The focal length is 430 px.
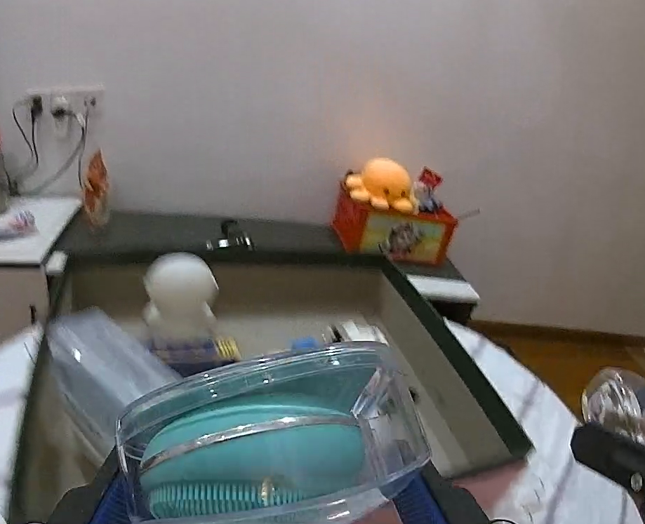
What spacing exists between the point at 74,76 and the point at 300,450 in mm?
1297

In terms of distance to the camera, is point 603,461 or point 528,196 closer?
point 603,461

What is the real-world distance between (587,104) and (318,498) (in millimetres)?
1806

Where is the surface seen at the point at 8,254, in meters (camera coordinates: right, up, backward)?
(-0.752, 0.047, -0.849)

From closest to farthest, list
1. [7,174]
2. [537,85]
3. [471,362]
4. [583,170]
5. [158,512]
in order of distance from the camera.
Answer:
1. [158,512]
2. [471,362]
3. [7,174]
4. [537,85]
5. [583,170]

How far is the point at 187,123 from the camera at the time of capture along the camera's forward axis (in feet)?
3.83

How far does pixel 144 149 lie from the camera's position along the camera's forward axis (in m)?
1.17

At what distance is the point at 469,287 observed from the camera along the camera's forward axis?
1243mm

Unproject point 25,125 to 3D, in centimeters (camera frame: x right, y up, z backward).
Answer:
(-85.0, 44.8, -102.2)

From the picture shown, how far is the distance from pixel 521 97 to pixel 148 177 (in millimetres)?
1265

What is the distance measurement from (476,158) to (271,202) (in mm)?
719

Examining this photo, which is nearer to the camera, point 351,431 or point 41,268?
point 351,431

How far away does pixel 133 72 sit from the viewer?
1056 mm

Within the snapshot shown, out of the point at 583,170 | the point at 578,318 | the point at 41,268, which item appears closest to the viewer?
the point at 41,268

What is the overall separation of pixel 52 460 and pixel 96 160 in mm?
1017

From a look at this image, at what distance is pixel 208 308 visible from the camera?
297 mm

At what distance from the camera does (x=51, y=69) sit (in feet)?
3.22

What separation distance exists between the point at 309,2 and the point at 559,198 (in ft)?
3.87

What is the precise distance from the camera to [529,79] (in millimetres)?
1303

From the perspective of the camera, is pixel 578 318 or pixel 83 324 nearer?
pixel 83 324

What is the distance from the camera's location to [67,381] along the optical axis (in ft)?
0.57

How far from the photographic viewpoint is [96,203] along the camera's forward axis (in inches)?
40.92

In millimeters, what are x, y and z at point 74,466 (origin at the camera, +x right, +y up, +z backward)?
(-140, -113, -195)
